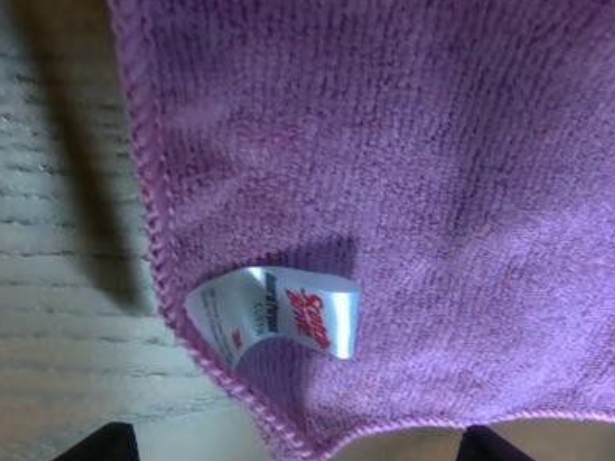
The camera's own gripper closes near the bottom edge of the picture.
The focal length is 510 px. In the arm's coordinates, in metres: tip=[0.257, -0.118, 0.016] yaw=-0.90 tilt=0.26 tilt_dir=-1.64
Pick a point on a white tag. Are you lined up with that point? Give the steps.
White tag: pixel (262, 302)
Going straight down, the gripper lands at: (268, 358)
Gap right in the picture ≈ -0.002 m
Gap up in the picture ≈ 0.015 m
Picture right, in the arm's axes = (cos(yaw), sin(yaw)) = (cos(-0.90), sin(-0.90)) = (0.622, -0.783)
Picture up, in the arm's axes = (-sin(yaw), cos(yaw)) = (0.783, 0.622)
Move = gap right × picture right + gap up × picture up = -0.002 × (0.622, -0.783) + 0.015 × (0.783, 0.622) = (0.011, 0.011) m
Target = tip + move = (0.257, -0.118) + (0.011, 0.011) = (0.268, -0.107) m
Length of the move = √(0.011² + 0.011²) = 0.016 m
Lined up (within 0.02 m)? 0.016 < 0.02, so yes
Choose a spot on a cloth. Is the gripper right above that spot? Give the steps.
Cloth: pixel (494, 151)
Going straight down, the gripper lands at: (268, 358)
Gap right in the picture ≈ 0.042 m
Gap up in the picture ≈ 0.047 m
Picture right, in the arm's axes = (cos(yaw), sin(yaw)) = (cos(-0.90), sin(-0.90)) = (0.622, -0.783)
Picture up, in the arm's axes = (-sin(yaw), cos(yaw)) = (0.783, 0.622)
Move = gap right × picture right + gap up × picture up = 0.042 × (0.622, -0.783) + 0.047 × (0.783, 0.622) = (0.063, -0.004) m
Target = tip + move = (0.257, -0.118) + (0.063, -0.004) = (0.320, -0.122) m
Length of the move = √(0.063² + (-0.004)²) = 0.063 m
Lined up (within 0.02 m)? 0.063 ≥ 0.02, so no
